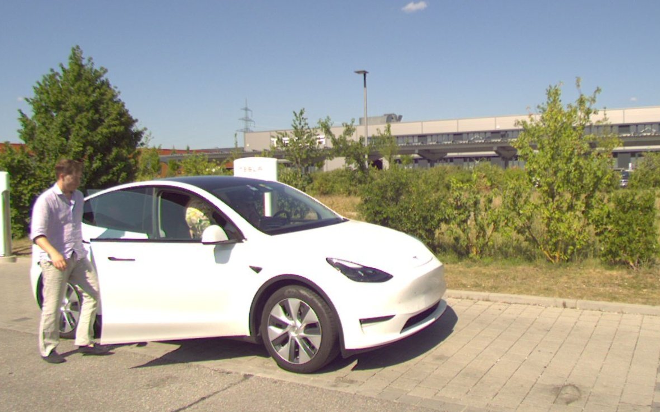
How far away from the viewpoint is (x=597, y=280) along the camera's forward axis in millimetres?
7310

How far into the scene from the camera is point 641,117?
6078 centimetres

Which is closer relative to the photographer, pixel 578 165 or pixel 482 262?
pixel 578 165

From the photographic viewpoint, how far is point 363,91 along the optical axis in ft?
67.0

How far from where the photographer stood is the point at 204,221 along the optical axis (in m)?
5.62

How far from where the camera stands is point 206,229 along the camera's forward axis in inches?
219

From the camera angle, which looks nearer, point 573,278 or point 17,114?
point 573,278

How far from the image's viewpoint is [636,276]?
7.34 metres

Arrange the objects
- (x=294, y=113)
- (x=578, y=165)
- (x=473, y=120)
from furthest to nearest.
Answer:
(x=473, y=120) → (x=294, y=113) → (x=578, y=165)

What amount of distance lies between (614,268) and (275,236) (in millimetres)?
5324

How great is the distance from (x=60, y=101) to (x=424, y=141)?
59538mm

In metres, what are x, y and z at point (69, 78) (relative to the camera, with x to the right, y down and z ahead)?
(-8.54, -4.12, 19.18)

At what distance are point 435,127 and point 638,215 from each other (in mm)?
67424

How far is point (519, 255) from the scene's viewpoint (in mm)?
8964

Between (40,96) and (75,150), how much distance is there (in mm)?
4180

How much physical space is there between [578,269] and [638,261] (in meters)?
0.80

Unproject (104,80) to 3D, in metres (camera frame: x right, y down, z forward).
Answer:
(-7.79, -4.25, 20.03)

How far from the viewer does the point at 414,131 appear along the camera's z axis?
7494 cm

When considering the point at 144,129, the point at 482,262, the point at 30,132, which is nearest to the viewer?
the point at 482,262

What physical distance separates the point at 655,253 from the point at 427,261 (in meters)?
4.29

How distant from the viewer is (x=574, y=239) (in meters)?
7.88

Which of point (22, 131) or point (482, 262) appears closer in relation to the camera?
point (482, 262)

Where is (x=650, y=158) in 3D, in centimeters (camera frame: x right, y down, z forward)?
(1544, -222, 2574)
